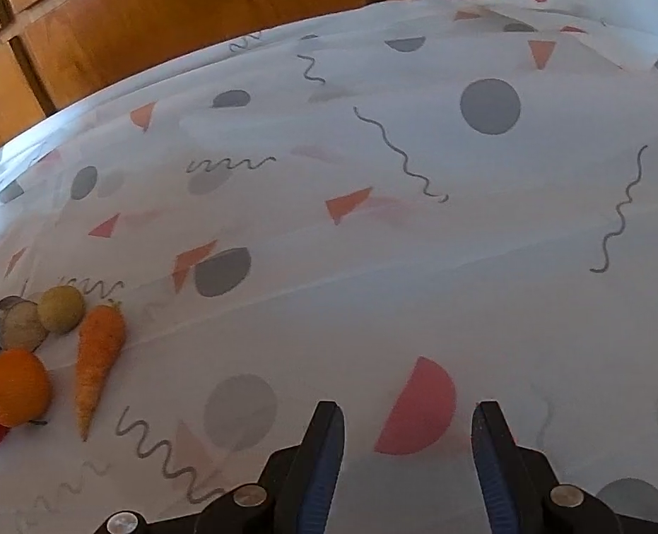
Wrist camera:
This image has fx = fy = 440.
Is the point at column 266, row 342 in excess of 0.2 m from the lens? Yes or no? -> no
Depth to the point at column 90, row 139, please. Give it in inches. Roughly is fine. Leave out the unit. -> 12
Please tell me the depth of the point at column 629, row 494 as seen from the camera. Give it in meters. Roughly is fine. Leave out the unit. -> 0.10
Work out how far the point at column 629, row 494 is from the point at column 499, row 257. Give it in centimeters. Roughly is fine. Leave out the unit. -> 11
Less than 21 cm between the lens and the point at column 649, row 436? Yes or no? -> yes
